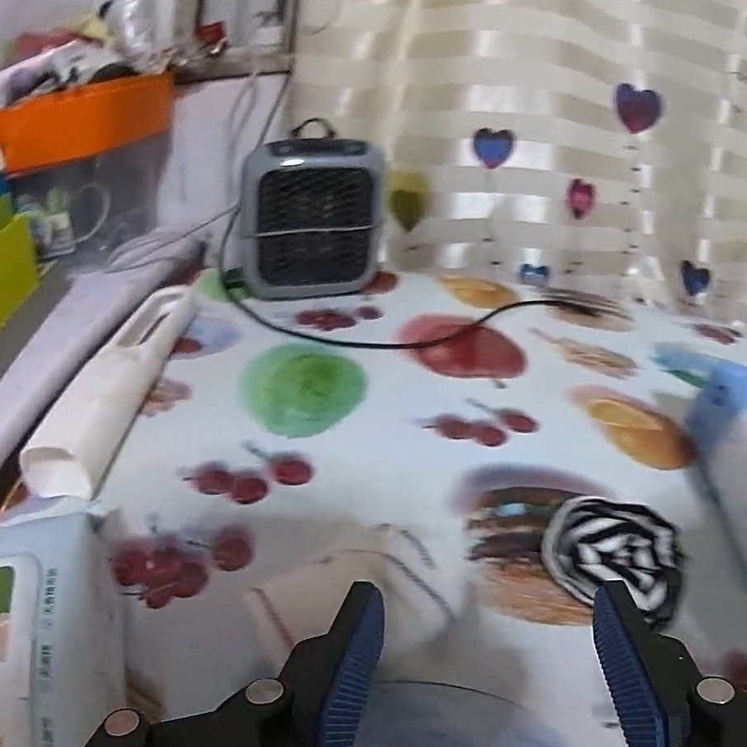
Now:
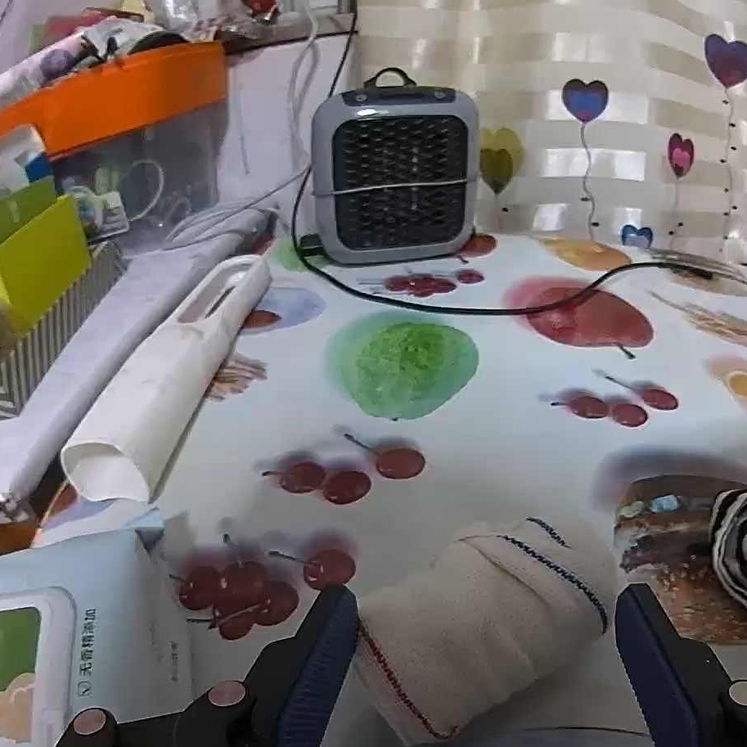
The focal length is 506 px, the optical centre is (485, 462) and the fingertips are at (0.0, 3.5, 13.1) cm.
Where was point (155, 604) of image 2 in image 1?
[98, 576]
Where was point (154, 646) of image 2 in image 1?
[97, 608]
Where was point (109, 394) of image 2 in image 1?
[59, 407]
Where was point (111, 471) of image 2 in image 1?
[60, 473]
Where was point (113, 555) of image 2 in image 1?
[68, 532]
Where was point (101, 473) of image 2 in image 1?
[50, 474]
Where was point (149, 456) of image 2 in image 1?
[92, 461]
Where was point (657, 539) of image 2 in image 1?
[502, 538]
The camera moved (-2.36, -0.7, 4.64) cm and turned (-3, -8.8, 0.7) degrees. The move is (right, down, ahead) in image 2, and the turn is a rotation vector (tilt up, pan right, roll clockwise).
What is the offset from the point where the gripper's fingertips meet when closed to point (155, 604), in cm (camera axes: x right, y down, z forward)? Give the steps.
Match in image 1: (98, 576)
Lens distortion: too large to triangulate
Depth by eye ≈ 12.0 cm
Right of the camera ≈ -9.6 cm
Down from the camera ≈ 4.1 cm
Offset = (right, down, depth) − fingertips = (-9.6, 4.1, 12.0) − (0.0, 3.5, 13.1) = (-9.6, 0.6, -1.1) cm
If I closed now, would that point be between the fingertips? no
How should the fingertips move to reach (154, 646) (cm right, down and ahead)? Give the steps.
Match in image 1: (97, 608)
Lens distortion: large, but it has little effect on this depth
With the camera's turn undone = (97, 608) rotated by (3, 8.8, -0.7) degrees = (214, 571)
Shift in y = 571 − 646 = -75 px
Pixels from centre = 571 − 462 = 109 px
Depth = (focal length × move down − pixels from centre × move ahead) / shift = (506 × (-0.7) − 109 × 4.64) / (-75) = (-354.2 − 505.76) / (-75) = -859.96 / (-75) = 11.5 cm
Right of the camera ≈ -9.5 cm
Down from the camera ≈ 5.3 cm
Offset = (right, down, depth) − fingertips = (-9.5, 5.3, 11.5) − (0.0, 3.5, 13.1) = (-9.5, 1.8, -1.6) cm
If I closed now, would that point be between the fingertips? no
